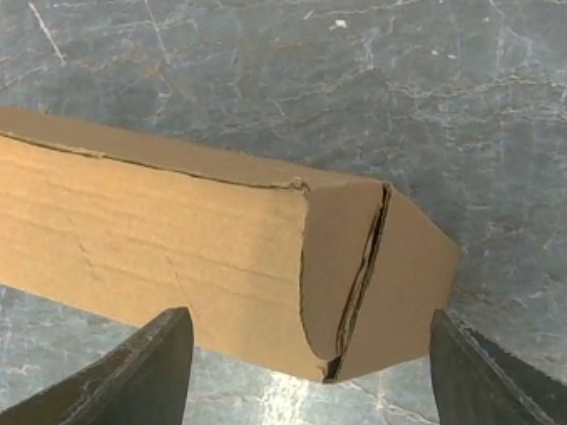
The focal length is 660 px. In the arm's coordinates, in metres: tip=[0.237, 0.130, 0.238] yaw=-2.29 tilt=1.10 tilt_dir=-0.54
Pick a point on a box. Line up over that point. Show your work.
Box: pixel (311, 273)
Where the gripper would land: (367, 334)
Error right in the image ≈ -0.005 m
Error up in the image ≈ 0.014 m
Image right, in the arm's axes = (cos(yaw), sin(yaw)) = (cos(-2.29), sin(-2.29)) = (-0.659, -0.752)
Image up, in the arm's axes = (-sin(yaw), cos(yaw)) = (0.752, -0.659)
Move = error right × image right + error up × image up = -0.005 × (-0.659, -0.752) + 0.014 × (0.752, -0.659) = (0.014, -0.005) m
New position = tip + move = (0.237, 0.130) + (0.014, -0.005) = (0.251, 0.125) m
Length of the move = √(0.014² + (-0.005)²) = 0.015 m
Lined up to begin with (within 0.02 m)? 0.015 < 0.02, so yes
